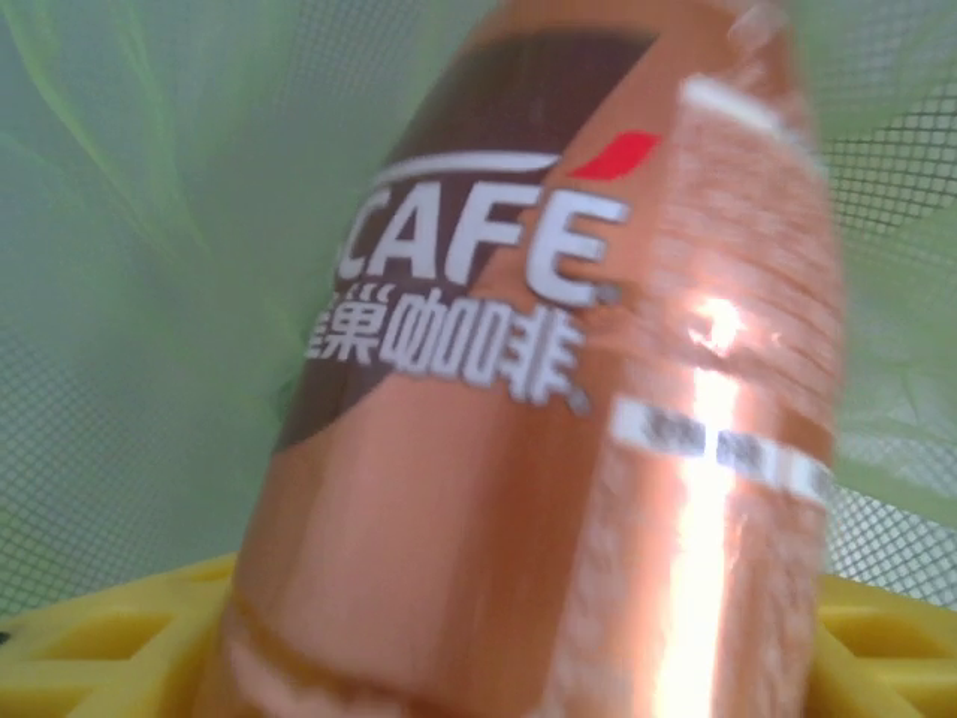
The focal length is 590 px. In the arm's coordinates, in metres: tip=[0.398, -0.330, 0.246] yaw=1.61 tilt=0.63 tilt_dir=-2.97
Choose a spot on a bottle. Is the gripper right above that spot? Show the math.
Bottle: pixel (549, 479)
Where the gripper would land: (494, 580)
Error right in the picture ≈ 0.009 m
Error up in the picture ≈ 0.017 m
Picture right, in the arm's axes = (cos(yaw), sin(yaw)) = (cos(1.61), sin(1.61)) = (-0.039, 0.999)
Picture up, in the arm's axes = (-sin(yaw), cos(yaw)) = (-0.999, -0.039)
Move = error right × picture right + error up × picture up = 0.009 × (-0.039, 0.999) + 0.017 × (-0.999, -0.039) = (-0.017, 0.008) m
New position = tip + move = (0.398, -0.330) + (-0.017, 0.008) = (0.381, -0.322) m
Distance to move = √((-0.017)² + 0.008²) = 0.019 m
Lined up (within 0.02 m)? 0.019 < 0.02, so yes
